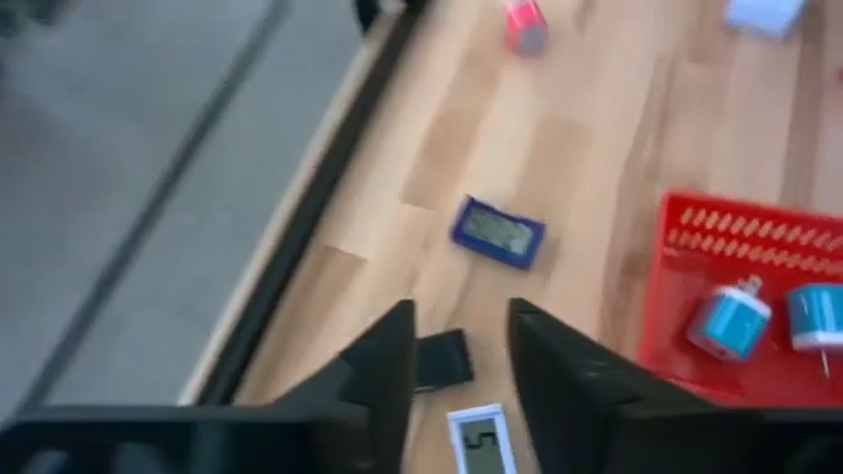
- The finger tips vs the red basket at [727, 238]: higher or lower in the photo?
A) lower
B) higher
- A
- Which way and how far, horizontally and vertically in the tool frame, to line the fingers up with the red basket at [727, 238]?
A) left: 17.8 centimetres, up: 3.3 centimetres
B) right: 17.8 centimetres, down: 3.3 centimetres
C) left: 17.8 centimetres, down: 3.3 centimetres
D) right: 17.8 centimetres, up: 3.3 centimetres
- B
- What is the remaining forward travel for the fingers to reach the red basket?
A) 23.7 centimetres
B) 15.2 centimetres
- B
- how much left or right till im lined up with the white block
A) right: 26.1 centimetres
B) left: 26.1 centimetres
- A
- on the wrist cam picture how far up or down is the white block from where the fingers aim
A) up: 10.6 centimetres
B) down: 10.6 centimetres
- A
